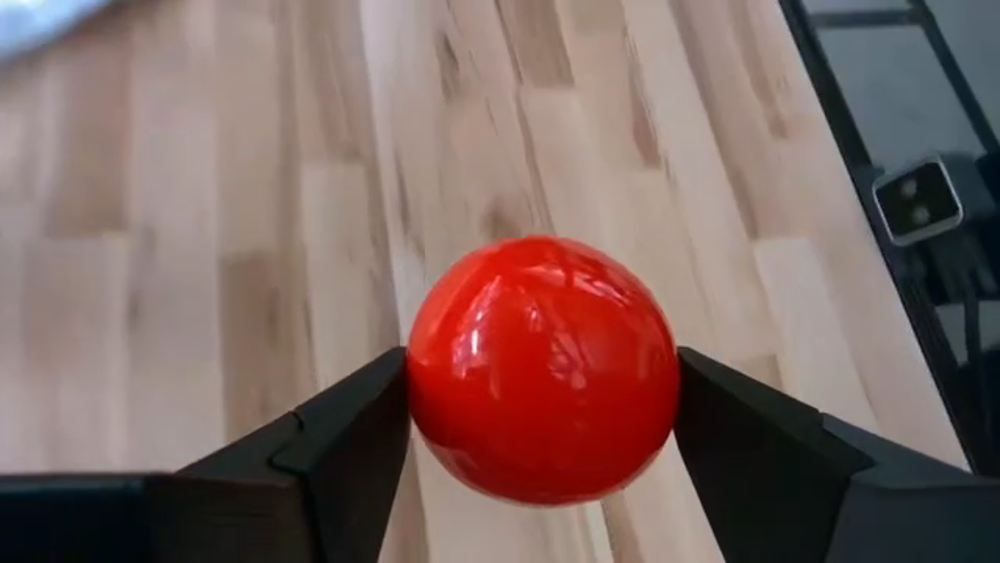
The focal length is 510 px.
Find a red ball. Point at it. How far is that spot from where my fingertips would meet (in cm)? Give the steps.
Where the fingertips would meet: pixel (550, 374), depth ≈ 11.0 cm
Red ball: pixel (542, 352), depth ≈ 9.1 cm
Ahead = object depth − fingertip depth = 9.1 − 11.0 = -1.9 cm
Right of the fingertips ≈ -0.3 cm
Down from the fingertips ≈ -0.7 cm
Distance = √(ahead² + right² + down²) = √((-1.9)² + (-0.3)² + (-0.7)²) = 2.0 cm
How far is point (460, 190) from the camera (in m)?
0.306
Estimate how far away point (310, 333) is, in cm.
27.1
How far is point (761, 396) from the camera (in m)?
0.081
